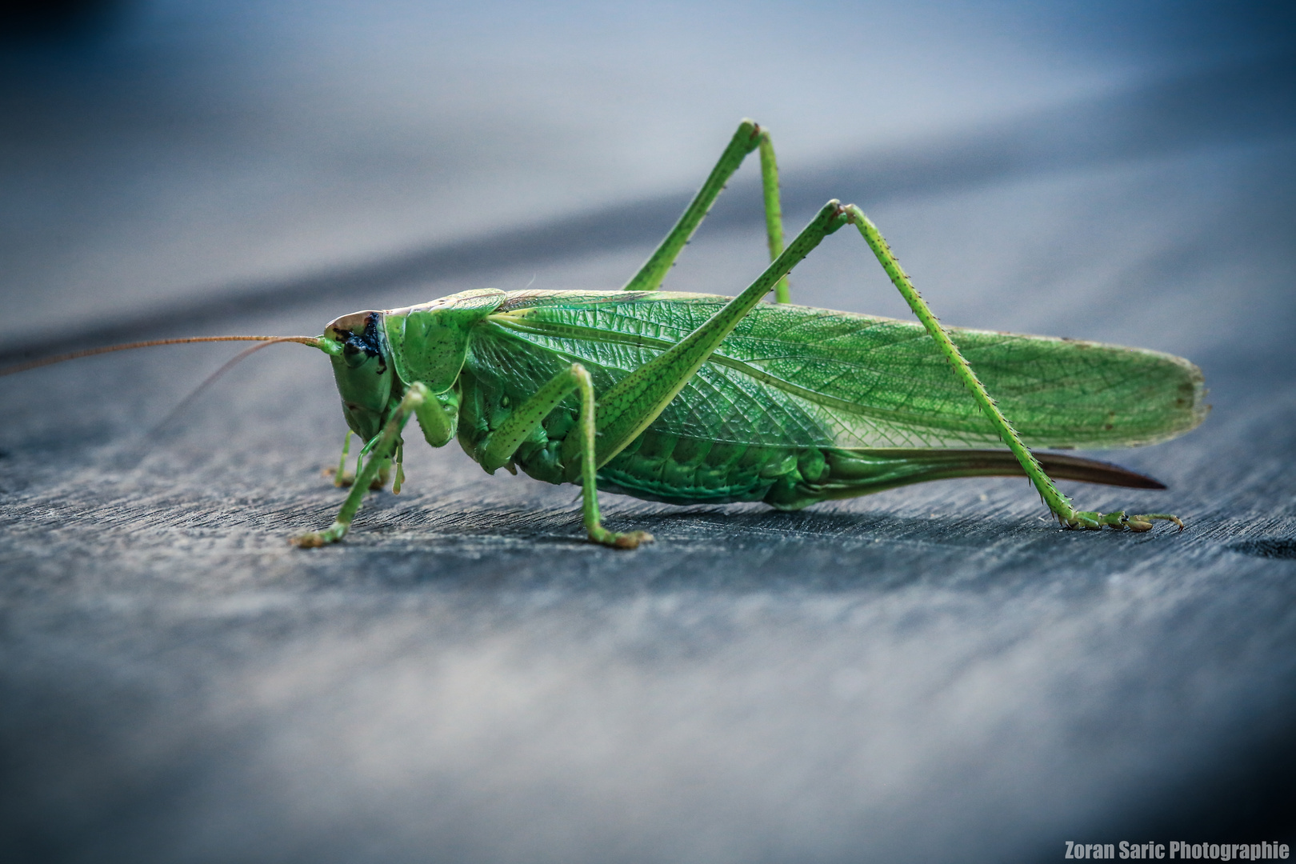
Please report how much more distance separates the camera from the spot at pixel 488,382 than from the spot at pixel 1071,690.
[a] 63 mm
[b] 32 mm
[b]
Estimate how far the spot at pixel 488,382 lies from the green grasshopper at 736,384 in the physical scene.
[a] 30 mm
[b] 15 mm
[b]
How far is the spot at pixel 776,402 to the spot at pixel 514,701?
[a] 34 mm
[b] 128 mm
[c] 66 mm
[a]
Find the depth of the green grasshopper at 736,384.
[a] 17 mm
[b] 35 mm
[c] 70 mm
[c]
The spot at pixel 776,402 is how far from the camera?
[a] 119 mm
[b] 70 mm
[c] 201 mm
[b]
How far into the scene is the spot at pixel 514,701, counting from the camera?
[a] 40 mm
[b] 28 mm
[a]
